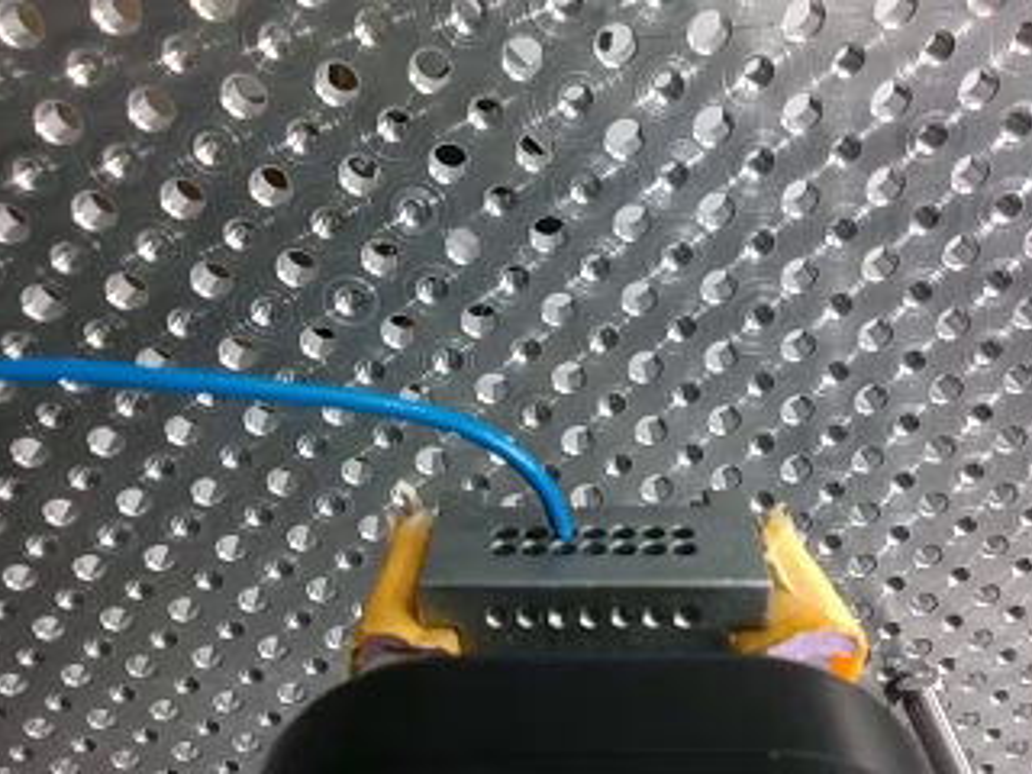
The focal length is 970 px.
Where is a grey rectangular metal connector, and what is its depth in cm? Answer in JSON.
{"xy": [653, 585], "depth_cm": 11.2}
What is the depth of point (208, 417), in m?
0.251
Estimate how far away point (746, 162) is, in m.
0.225
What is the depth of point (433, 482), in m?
0.267
